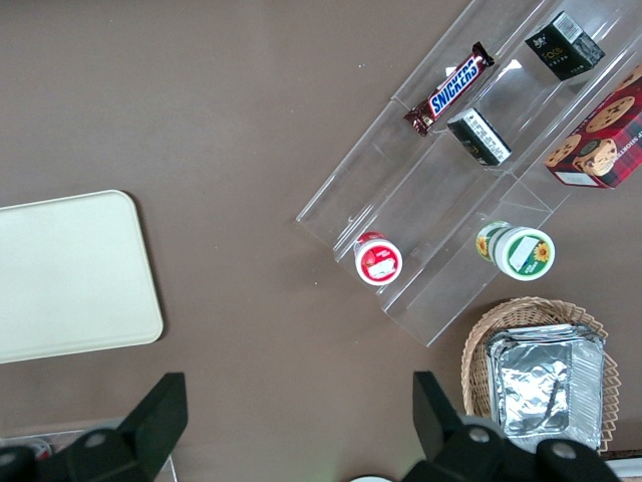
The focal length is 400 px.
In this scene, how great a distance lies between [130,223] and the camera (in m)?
0.621

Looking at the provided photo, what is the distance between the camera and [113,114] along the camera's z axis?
595 millimetres

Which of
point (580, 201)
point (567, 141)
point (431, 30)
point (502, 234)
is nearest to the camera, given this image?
point (502, 234)

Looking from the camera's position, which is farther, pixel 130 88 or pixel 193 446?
pixel 193 446

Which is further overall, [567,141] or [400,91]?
[400,91]

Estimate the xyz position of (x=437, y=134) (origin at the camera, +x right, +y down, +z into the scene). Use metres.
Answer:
(0.155, -0.146, 0.560)

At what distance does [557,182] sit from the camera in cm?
56.4

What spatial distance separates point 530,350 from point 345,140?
410 millimetres

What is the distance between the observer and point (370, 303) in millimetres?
644

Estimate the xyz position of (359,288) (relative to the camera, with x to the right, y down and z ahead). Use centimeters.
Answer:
(5.2, 8.1, 63.9)

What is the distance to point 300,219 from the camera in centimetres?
61.6

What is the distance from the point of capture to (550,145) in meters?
0.539

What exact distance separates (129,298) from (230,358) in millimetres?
189

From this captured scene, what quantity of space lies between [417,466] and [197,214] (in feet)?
1.917

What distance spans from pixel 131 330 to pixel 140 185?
0.240 m

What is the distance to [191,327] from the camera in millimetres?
656

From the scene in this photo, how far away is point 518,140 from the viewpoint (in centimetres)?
57.4

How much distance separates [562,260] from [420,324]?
242 millimetres

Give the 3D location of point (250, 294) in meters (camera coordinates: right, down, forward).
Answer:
(-0.124, 0.092, 0.643)

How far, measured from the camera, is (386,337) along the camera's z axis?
0.653 metres

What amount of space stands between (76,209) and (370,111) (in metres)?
0.475

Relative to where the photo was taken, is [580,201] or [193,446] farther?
[193,446]

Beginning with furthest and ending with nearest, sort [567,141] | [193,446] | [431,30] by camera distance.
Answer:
1. [193,446]
2. [431,30]
3. [567,141]
